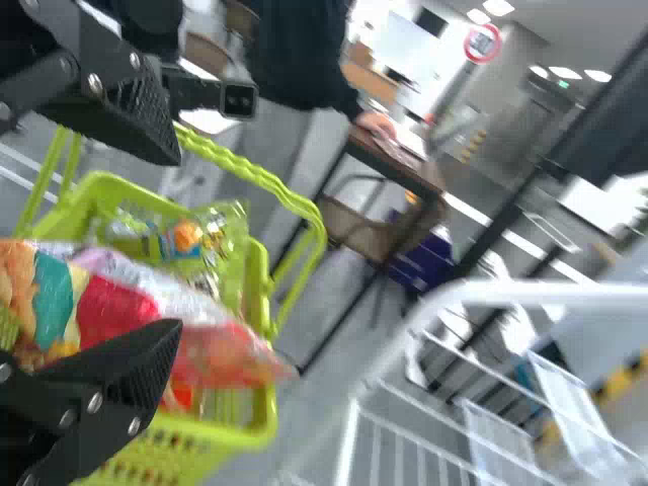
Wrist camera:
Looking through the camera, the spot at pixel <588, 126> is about 1.48m away.
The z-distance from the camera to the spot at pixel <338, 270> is 2.41m.
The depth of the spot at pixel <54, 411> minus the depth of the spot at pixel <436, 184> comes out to -1.10m.
